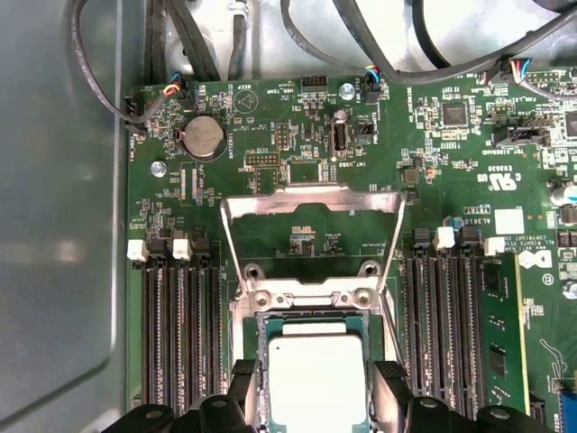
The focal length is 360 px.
1. What's the z-distance of pixel 298,317 from the camera? Use a full sentence.
The camera sees pixel 298,317 at a depth of 16.4 cm.
2. Kindly provide the distance between the green board at pixel 433,180 and pixel 425,100. Use a full sentence.
A string stretched from the green board at pixel 433,180 to pixel 425,100 would measure 4.0 cm.
3. How much distance separates the camera from the green board at pixel 433,180? Use a full sentence.
The green board at pixel 433,180 is at a depth of 17.1 cm.
